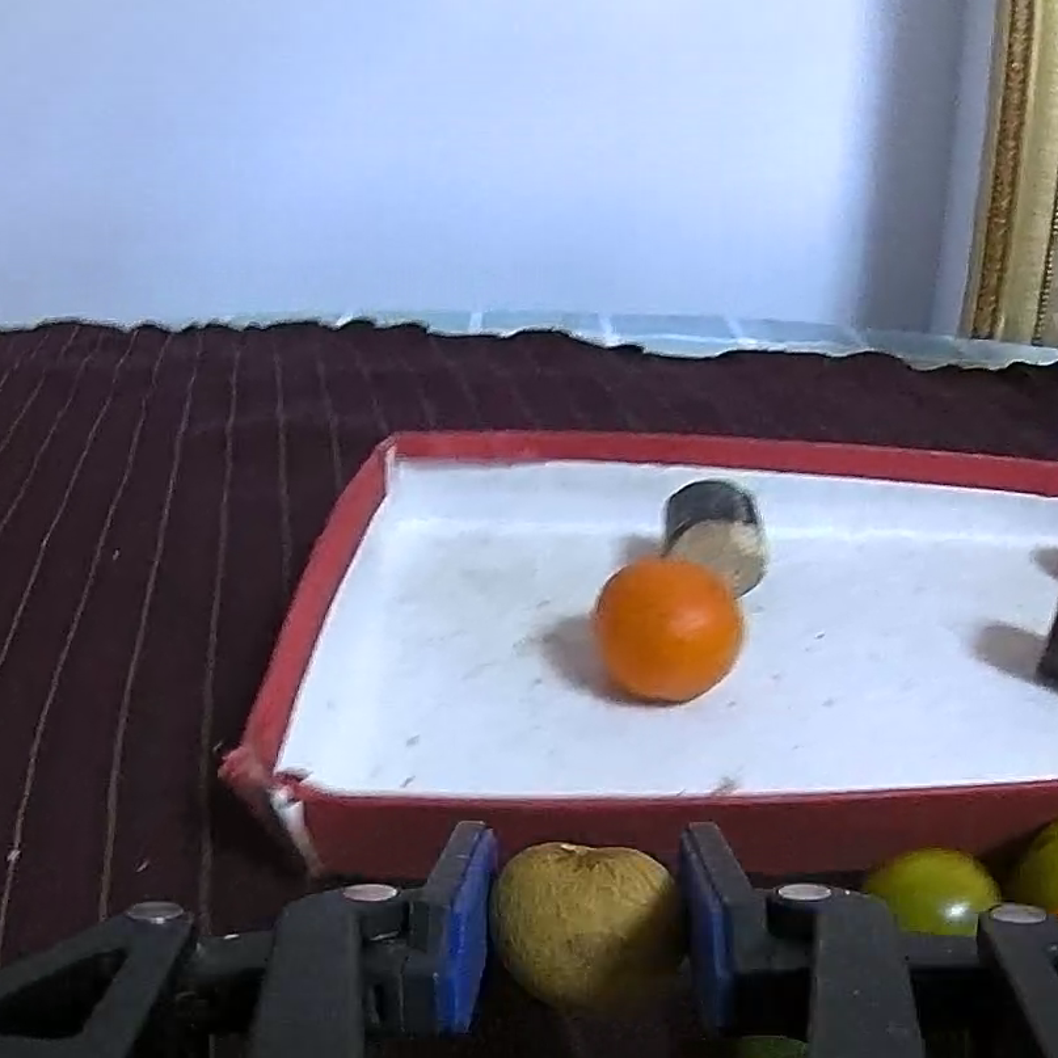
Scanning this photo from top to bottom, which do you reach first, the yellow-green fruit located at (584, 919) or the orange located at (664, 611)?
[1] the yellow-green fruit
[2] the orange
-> [2] the orange
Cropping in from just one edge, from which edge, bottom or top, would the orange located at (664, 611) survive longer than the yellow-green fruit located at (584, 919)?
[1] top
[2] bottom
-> [2] bottom
